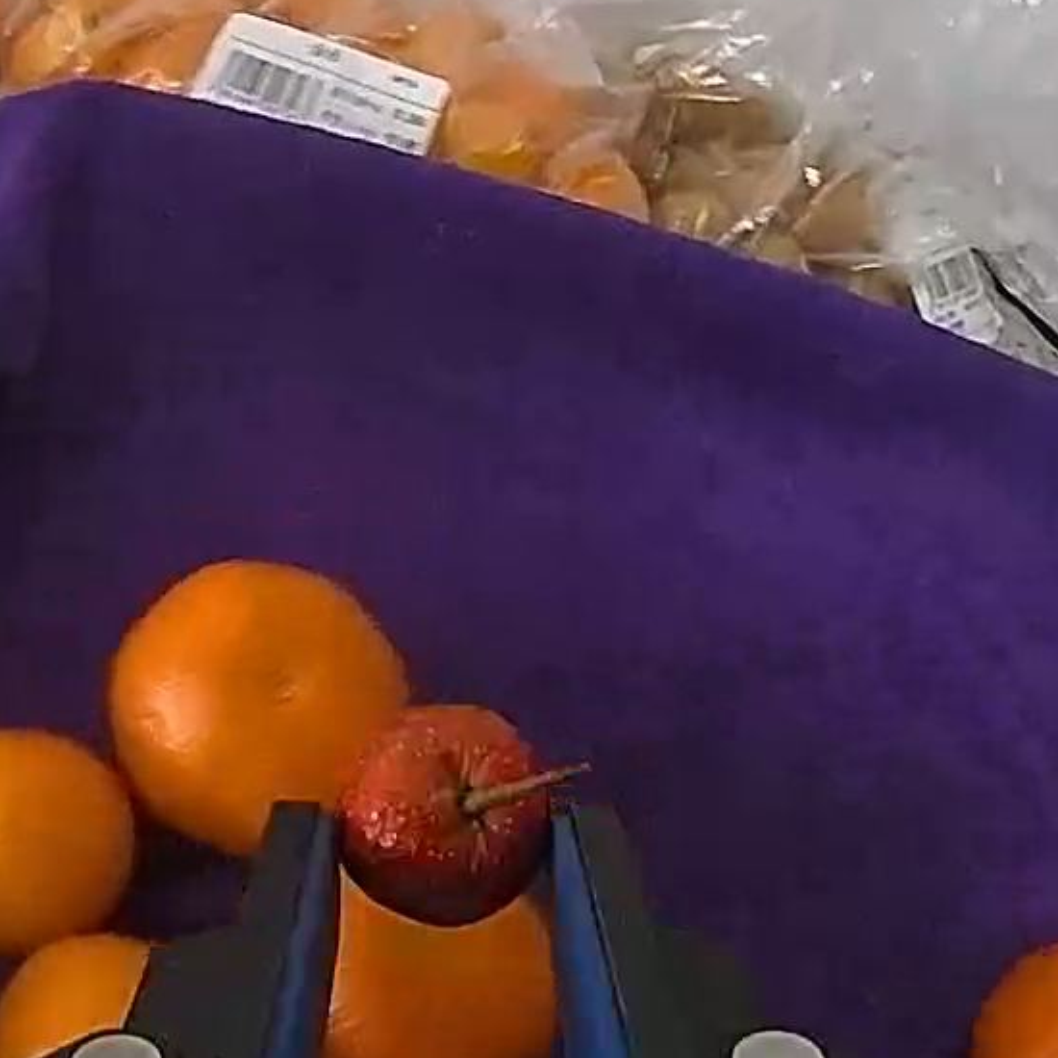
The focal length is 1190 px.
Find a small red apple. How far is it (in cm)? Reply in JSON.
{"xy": [445, 810], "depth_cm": 11.0}
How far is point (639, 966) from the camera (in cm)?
8.9
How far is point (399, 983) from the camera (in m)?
0.141
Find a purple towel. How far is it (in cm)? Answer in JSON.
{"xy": [653, 474], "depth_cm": 24.9}
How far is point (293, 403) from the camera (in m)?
0.229
